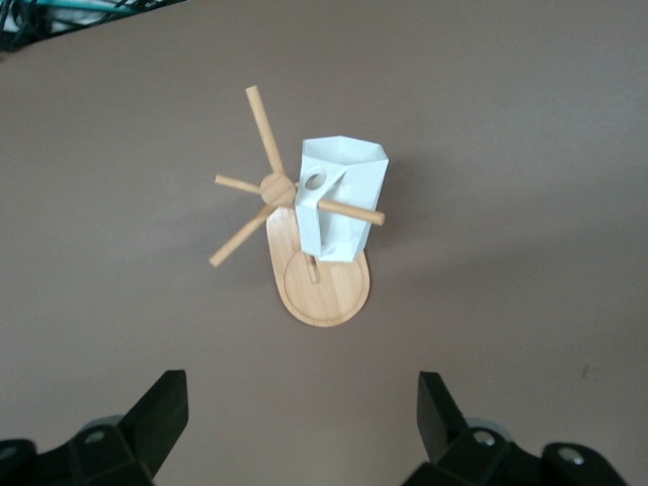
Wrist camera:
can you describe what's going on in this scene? a wooden stand with several pegs and an oval base sits on a plain grey-brown surface, with a white angular mug hanging from one of its pegs. two black gripper fingers reach in from the bottom corners, and some tangled cables show at the top left.
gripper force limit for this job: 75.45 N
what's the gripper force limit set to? 75.45 N
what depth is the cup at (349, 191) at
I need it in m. 0.333 m
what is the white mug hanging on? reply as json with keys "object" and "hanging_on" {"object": "white mug", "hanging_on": "peg of the wooden stand"}
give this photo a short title white mug on a wooden peg stand
